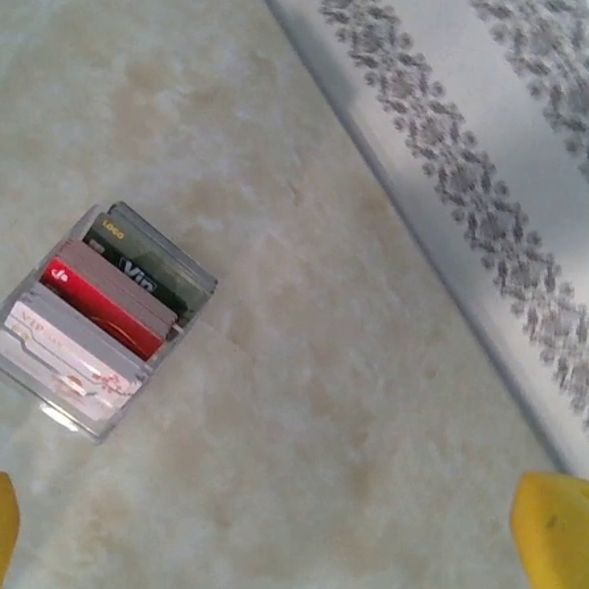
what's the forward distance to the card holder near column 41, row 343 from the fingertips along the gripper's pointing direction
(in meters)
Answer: The card holder near column 41, row 343 is 0.202m ahead.
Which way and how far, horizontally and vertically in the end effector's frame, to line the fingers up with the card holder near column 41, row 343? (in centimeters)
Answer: Aligning the claw with the card holder near column 41, row 343 in the tool frame takes 13.3cm left and 8.6cm down.
